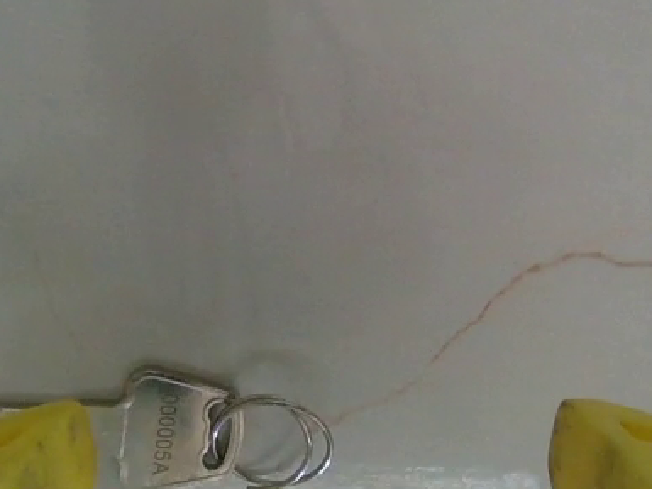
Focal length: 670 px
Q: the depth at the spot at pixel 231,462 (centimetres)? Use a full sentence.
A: From the lens, the spot at pixel 231,462 is about 13.0 centimetres away.
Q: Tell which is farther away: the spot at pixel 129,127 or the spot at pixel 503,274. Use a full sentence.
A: From the camera's viewpoint, the farther of the spot at pixel 129,127 and the spot at pixel 503,274 is the spot at pixel 503,274.
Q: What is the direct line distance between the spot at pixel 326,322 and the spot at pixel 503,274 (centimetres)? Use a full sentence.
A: The vector from the spot at pixel 326,322 to the spot at pixel 503,274 has a length of 3.5 centimetres.
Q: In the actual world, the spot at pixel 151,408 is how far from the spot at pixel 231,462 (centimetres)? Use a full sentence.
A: The spot at pixel 231,462 lies at a distance from the spot at pixel 151,408 of about 1.9 centimetres.
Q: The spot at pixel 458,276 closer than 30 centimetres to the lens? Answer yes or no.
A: yes
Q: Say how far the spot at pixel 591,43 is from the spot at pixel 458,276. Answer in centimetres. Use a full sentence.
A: Measured point to point, the spot at pixel 591,43 and the spot at pixel 458,276 are 4.9 centimetres apart.
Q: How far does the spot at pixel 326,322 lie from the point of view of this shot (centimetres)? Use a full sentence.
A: The camera is separated from the spot at pixel 326,322 by 12.4 centimetres.
